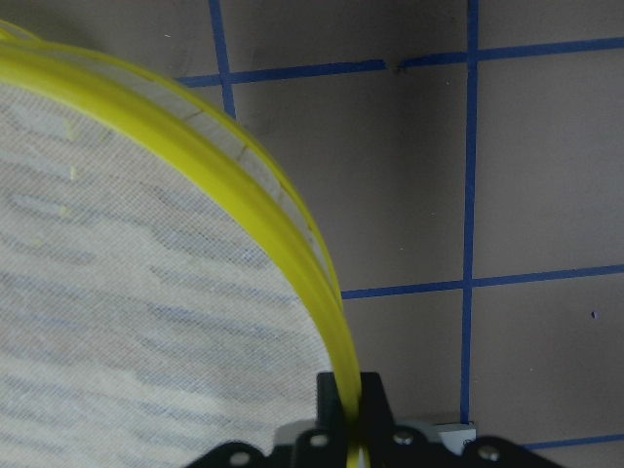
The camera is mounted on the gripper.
Please give distance of the spot at pixel (364, 173) from the spot at pixel (128, 265). Answer in m. No need to be exact. Around 0.33 m
Is the gap between the camera and the spot at pixel (555, 152) smaller than 1 m? True or false? True
Quick check: how far is the spot at pixel (569, 439) from the spot at pixel (526, 150)? Answer in m. No need to be exact. Around 0.39 m
What's the distance to the spot at pixel (526, 150) from the camera position? Answer in m. No need to be exact. Around 0.46 m
Based on this photo, what's the distance between the spot at pixel (555, 152) and the spot at pixel (359, 173)? Answer in m. No need to be exact. Around 0.20 m
